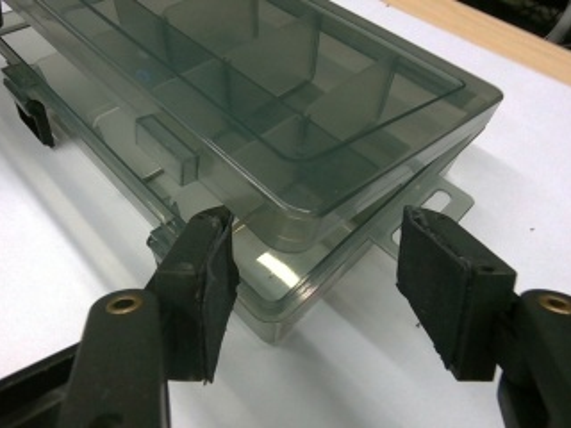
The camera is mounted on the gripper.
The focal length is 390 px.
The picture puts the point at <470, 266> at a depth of 7cm.
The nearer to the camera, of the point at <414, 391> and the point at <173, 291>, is the point at <173, 291>.
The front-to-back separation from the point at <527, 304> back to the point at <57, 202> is 10cm.
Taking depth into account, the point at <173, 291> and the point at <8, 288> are 12cm apart.
